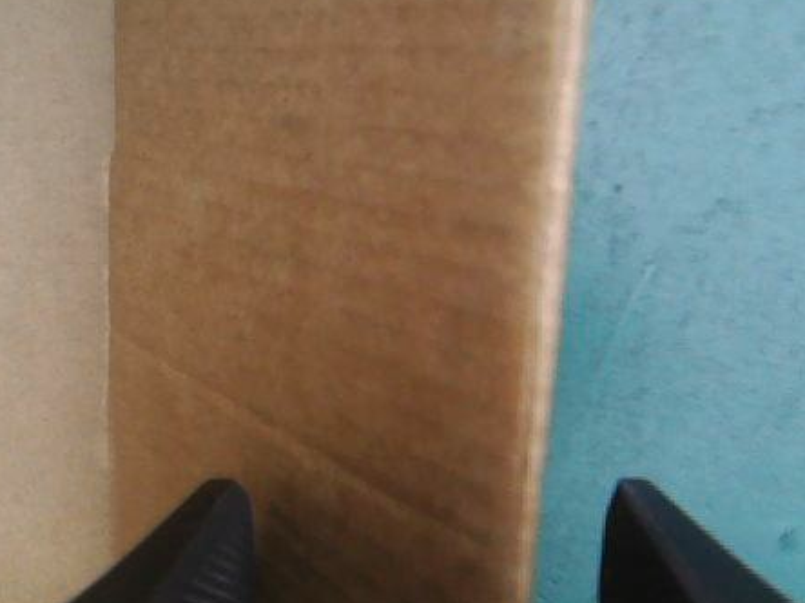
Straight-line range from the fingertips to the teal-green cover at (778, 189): 11.5 cm.
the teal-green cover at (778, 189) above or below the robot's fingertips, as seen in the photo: Above.
